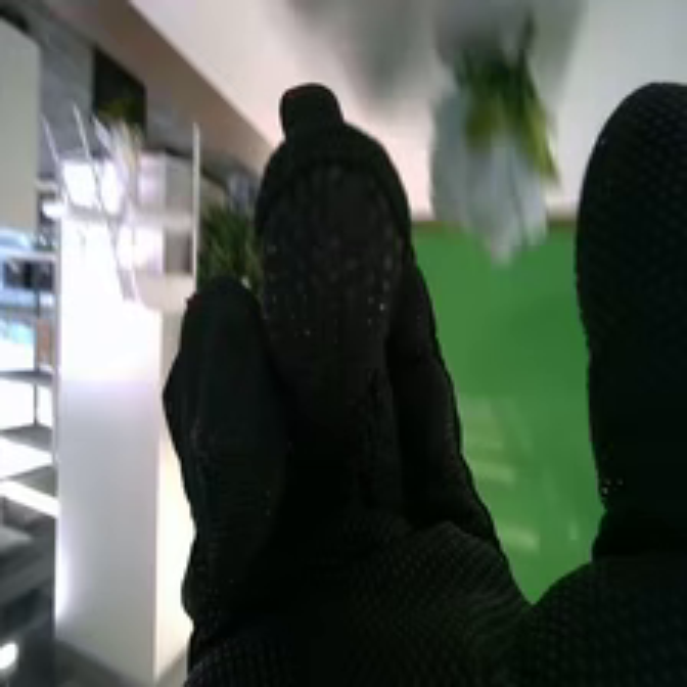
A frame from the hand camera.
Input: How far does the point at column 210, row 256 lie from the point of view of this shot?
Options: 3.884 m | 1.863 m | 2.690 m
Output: 2.690 m
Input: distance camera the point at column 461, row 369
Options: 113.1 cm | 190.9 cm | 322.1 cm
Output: 113.1 cm
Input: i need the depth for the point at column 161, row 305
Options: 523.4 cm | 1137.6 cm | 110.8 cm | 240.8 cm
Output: 240.8 cm
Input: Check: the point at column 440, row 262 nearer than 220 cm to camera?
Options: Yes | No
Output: Yes
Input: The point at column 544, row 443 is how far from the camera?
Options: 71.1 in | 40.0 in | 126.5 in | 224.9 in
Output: 40.0 in
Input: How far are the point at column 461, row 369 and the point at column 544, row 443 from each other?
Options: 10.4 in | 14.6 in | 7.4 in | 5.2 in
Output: 10.4 in
